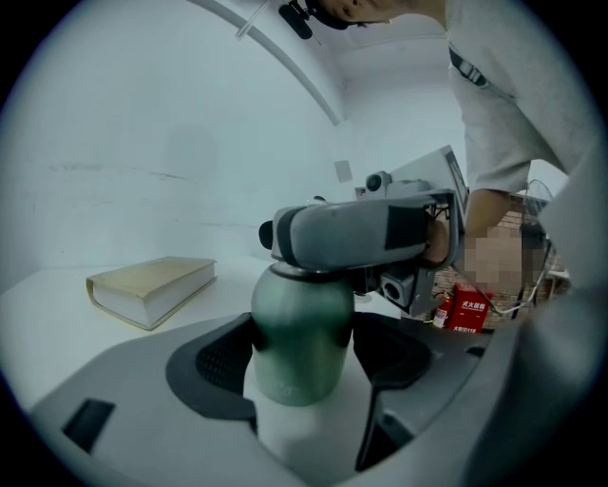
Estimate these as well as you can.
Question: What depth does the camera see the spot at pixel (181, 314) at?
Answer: 161 mm.

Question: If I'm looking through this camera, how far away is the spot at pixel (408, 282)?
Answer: Somewhere near 103 mm.

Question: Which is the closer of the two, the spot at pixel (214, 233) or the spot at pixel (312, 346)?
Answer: Looks like the spot at pixel (312, 346).

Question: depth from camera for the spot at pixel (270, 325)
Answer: Looks like 85 mm.

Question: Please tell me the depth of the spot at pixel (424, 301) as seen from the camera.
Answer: Its depth is about 103 mm.

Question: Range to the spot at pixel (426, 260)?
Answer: Roughly 99 mm from the viewpoint.

